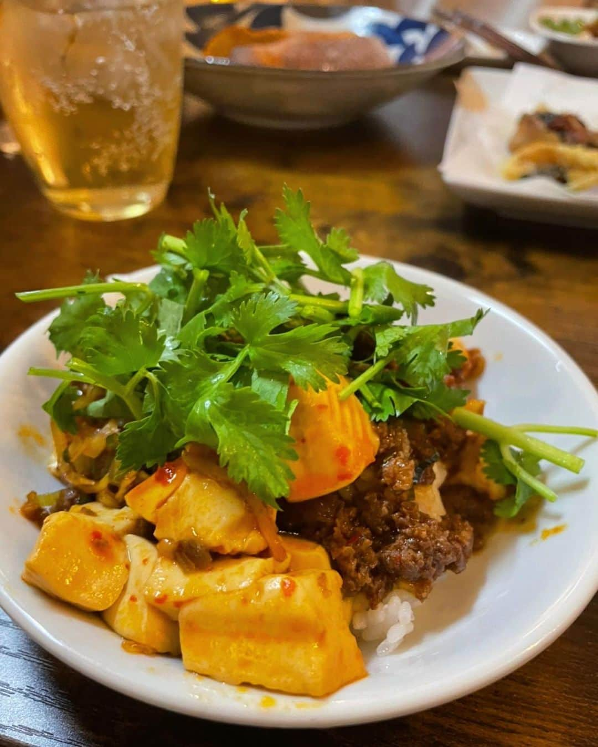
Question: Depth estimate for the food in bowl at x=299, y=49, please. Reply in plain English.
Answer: 55.7cm or so.

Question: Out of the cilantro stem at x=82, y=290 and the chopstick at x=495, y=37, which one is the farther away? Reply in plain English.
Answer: The chopstick is the more distant one.

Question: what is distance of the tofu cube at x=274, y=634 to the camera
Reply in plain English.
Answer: I'd say 28.1cm.

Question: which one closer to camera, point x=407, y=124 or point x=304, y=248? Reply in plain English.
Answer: Point x=304, y=248, I think.

